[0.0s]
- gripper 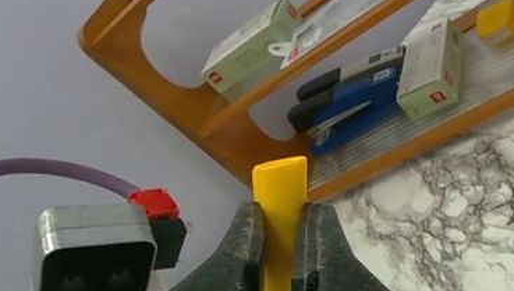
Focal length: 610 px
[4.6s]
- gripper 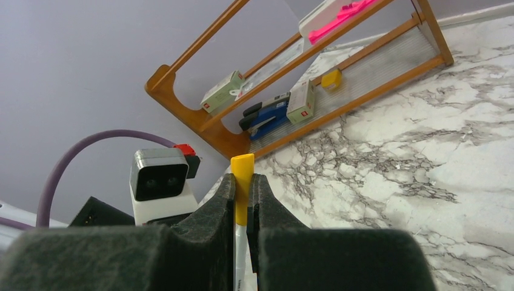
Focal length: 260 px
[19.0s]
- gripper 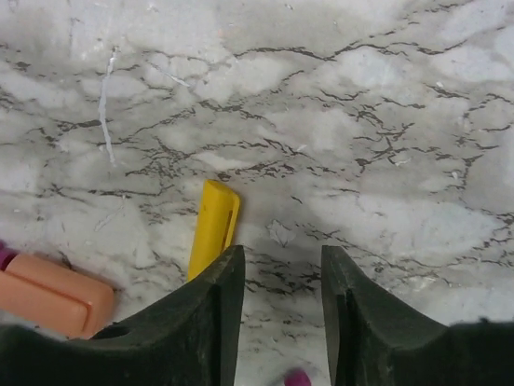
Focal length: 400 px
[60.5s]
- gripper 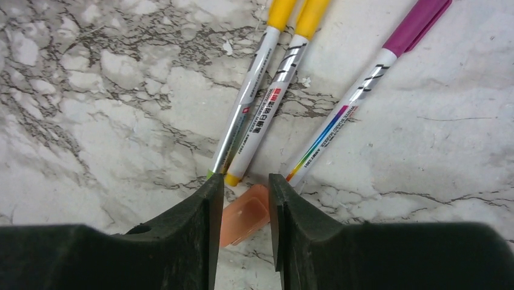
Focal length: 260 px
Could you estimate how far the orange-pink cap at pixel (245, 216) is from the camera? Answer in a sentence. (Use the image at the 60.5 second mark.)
The camera sees the orange-pink cap at pixel (245, 216) at a depth of 6.2 inches.

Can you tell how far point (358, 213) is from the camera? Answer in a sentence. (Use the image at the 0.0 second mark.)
The camera is separated from point (358, 213) by 24.1 inches.

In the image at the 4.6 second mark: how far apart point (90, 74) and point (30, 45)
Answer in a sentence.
distance from point (90, 74) to point (30, 45) is roughly 4.7 inches

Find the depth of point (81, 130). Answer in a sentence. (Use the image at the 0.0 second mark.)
Seen from the camera, point (81, 130) lies at a depth of 28.5 inches.

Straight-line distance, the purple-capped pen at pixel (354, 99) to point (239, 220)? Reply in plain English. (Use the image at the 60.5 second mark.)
Straight-line distance, the purple-capped pen at pixel (354, 99) to point (239, 220): 3.8 inches.

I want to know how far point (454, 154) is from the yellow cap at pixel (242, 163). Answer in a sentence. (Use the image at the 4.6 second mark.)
Measured in 3D, the distance from point (454, 154) to the yellow cap at pixel (242, 163) is 12.7 inches.

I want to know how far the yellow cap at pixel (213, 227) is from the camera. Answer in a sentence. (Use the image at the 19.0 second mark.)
The camera is separated from the yellow cap at pixel (213, 227) by 6.2 inches.

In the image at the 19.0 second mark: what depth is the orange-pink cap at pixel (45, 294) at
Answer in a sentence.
Relative to the camera, the orange-pink cap at pixel (45, 294) sits at a depth of 6.3 inches.

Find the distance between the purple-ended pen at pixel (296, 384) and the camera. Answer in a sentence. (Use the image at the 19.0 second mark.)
The purple-ended pen at pixel (296, 384) appears at a camera distance of 6.5 inches.

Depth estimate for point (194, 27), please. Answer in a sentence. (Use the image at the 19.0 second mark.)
Point (194, 27) is at a depth of 6.0 inches.

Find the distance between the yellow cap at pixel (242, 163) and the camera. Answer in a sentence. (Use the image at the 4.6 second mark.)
The camera is separated from the yellow cap at pixel (242, 163) by 5.3 inches.

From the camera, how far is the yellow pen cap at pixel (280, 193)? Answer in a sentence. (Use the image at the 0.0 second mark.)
The yellow pen cap at pixel (280, 193) has a depth from the camera of 5.4 inches.

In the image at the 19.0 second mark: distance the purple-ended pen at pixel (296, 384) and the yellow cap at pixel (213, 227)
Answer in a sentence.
In the real scene, the purple-ended pen at pixel (296, 384) and the yellow cap at pixel (213, 227) are separated by 3.0 inches, point to point.

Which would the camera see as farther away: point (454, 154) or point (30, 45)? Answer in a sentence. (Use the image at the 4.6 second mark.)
Comparing how far point (454, 154) and point (30, 45) are from the camera, the farther is point (30, 45).

